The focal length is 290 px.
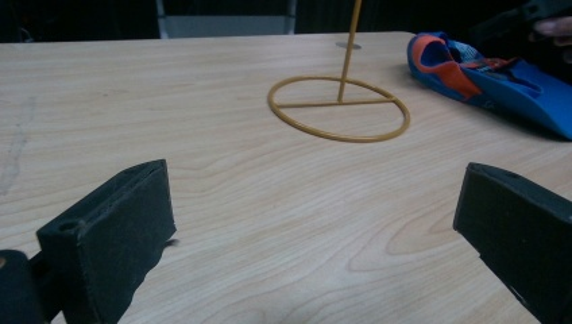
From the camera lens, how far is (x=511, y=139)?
30.9cm

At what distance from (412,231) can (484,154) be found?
0.151m

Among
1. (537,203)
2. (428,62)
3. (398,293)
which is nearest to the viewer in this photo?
(537,203)

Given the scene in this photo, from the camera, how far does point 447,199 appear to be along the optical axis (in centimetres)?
21.9

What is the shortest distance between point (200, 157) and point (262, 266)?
0.362 ft

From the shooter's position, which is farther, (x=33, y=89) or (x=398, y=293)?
(x=33, y=89)

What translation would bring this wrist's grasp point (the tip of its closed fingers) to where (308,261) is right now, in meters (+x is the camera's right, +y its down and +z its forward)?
(0.003, 0.049, 0.052)

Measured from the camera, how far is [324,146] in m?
0.262

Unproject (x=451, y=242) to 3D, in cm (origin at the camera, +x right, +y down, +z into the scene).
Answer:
(10.6, 5.1, 18.5)

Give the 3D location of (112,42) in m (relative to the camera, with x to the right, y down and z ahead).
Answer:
(-0.265, -0.184, 0.446)

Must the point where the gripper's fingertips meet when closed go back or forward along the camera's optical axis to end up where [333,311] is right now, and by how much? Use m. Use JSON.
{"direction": "forward", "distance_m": 0.030}

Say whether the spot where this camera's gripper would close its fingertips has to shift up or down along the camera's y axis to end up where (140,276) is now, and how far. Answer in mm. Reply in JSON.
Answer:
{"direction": "down", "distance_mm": 21}

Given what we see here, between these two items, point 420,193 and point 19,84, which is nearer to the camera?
point 420,193

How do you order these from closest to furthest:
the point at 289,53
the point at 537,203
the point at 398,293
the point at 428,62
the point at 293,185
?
the point at 537,203 < the point at 398,293 < the point at 293,185 < the point at 428,62 < the point at 289,53

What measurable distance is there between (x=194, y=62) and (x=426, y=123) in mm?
311

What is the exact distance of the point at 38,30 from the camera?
1.477 metres

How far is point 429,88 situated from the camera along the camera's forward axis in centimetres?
41.2

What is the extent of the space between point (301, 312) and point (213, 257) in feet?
0.181

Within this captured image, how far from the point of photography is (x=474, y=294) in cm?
15.6

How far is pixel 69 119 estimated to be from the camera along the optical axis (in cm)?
26.0

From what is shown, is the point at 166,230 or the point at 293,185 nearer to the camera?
the point at 166,230

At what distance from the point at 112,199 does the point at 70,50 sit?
45.4cm

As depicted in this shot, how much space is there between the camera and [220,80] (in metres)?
0.365

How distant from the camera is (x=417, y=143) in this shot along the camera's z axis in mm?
283

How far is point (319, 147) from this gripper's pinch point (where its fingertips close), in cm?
15.0

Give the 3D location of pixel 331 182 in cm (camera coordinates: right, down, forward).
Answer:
(3.5, 1.6, 22.2)

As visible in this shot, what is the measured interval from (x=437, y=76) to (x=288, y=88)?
0.203 m
